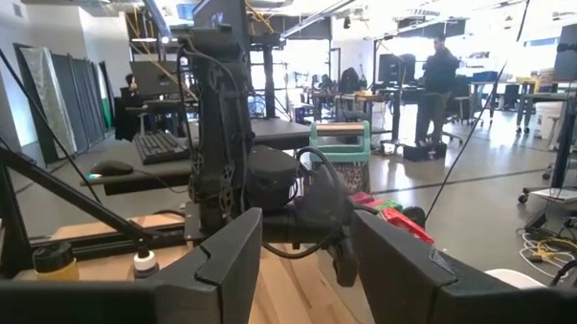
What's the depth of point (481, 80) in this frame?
It's 4.917 m away.

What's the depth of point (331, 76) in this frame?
It's 5.315 m away.

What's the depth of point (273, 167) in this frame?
It's 0.378 m away.

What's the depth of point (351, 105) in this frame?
It's 4.964 m away.

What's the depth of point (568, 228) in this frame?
It's 2.238 m away.

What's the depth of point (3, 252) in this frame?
It's 0.538 m away.

